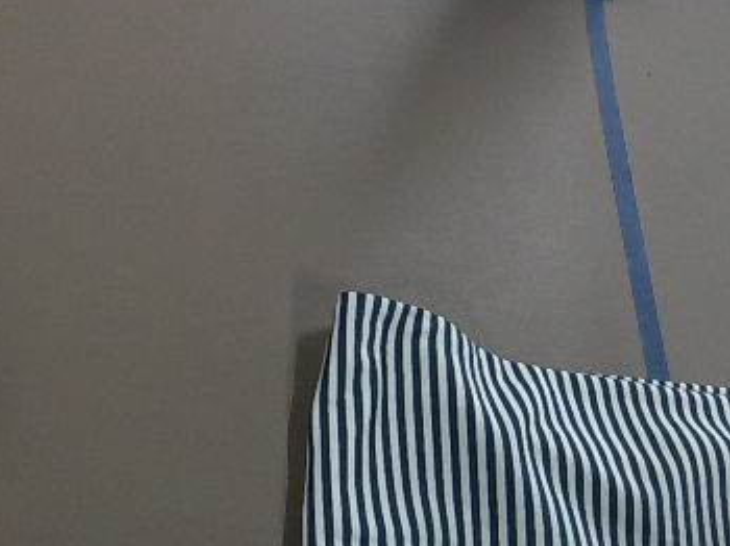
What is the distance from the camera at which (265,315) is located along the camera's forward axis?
0.369 meters

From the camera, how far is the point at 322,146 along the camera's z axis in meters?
0.404

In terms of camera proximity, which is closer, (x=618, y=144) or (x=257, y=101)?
(x=257, y=101)

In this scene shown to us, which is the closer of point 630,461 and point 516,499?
point 516,499

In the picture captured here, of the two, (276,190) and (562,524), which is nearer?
(562,524)

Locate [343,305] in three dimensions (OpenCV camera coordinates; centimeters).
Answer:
(-0.8, 1.2, 36.9)

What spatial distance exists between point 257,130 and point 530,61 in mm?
138

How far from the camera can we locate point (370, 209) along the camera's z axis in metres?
0.400

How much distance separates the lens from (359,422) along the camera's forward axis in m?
0.360

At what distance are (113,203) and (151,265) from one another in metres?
0.029

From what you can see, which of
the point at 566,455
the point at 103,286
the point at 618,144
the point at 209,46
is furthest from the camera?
the point at 618,144

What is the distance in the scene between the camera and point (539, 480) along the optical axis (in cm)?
36.9

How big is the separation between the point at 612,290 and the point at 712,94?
0.409ft

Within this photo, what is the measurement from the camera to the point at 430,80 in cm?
43.4

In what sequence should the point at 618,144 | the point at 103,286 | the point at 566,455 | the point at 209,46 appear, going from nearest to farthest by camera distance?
the point at 103,286, the point at 566,455, the point at 209,46, the point at 618,144

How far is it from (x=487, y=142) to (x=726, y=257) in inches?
4.56

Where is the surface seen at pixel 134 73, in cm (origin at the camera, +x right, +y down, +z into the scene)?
(-9.5, -8.2, 39.0)

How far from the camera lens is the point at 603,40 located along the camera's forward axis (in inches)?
18.60

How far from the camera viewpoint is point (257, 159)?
39.3 cm

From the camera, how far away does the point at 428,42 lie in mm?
442

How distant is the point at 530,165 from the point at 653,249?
6.3 centimetres

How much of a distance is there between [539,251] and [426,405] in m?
0.092

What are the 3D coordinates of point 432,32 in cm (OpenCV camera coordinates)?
(3.0, -10.9, 44.4)
